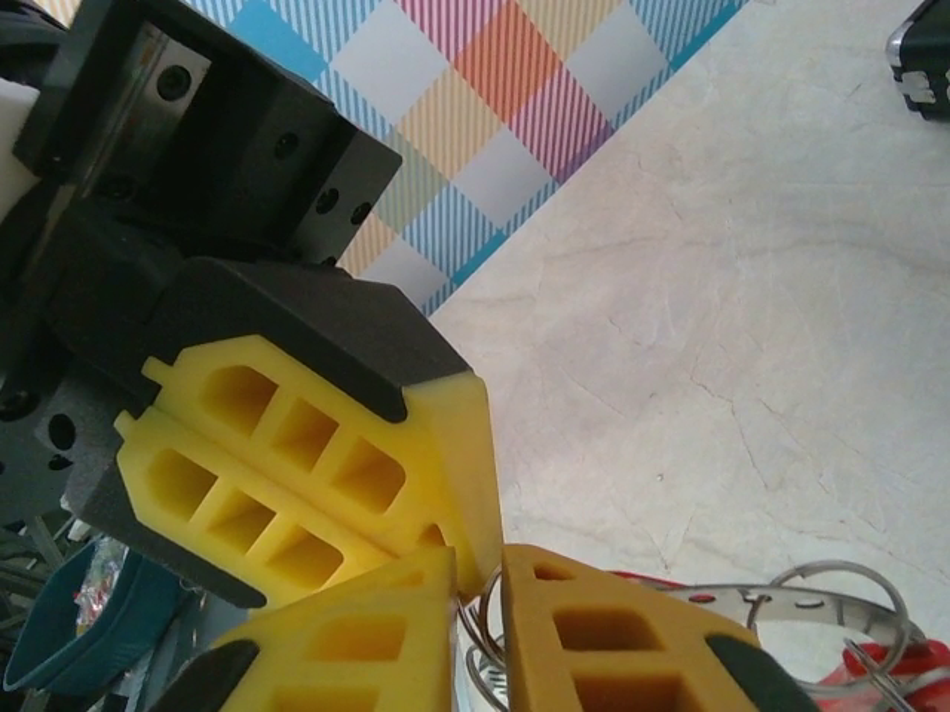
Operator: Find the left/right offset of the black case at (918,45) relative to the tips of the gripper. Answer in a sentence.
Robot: I'd say 236 mm to the right.
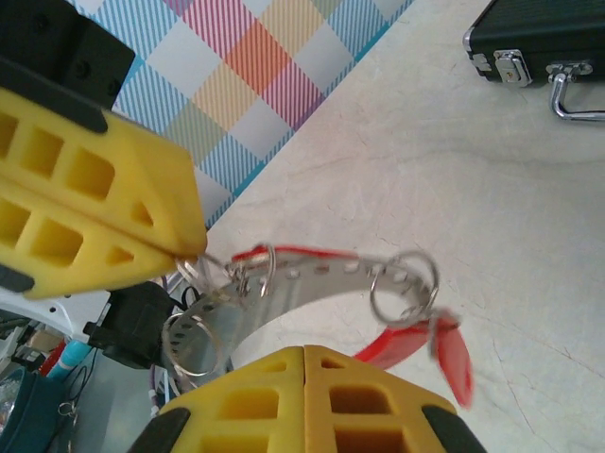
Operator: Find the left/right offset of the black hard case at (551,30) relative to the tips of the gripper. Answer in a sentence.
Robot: I'd say 200 mm to the right.
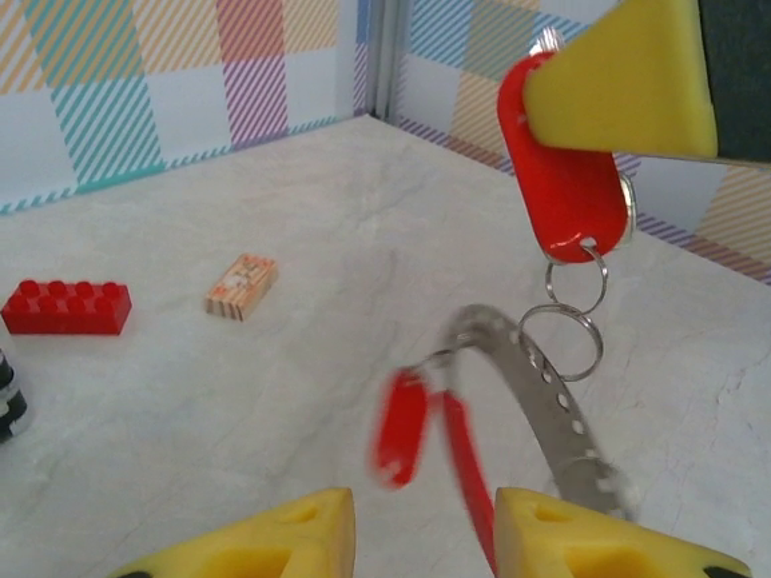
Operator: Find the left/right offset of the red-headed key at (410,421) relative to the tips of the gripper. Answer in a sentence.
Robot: I'd say 4 mm to the left.
